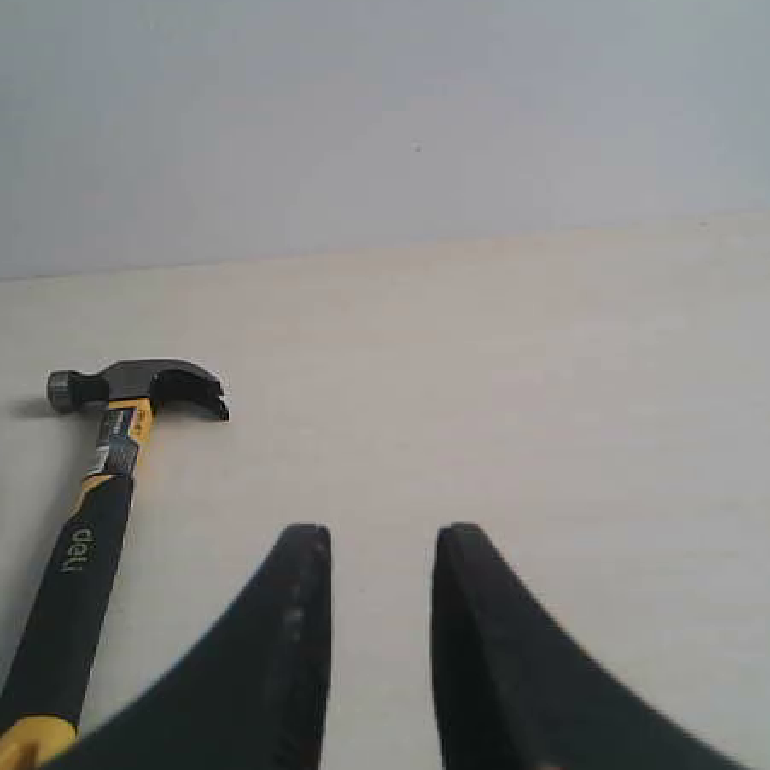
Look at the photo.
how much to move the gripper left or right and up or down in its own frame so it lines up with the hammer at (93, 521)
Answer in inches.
5 inches left and 5 inches down
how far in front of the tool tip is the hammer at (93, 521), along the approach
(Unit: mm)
roughly 232 millimetres
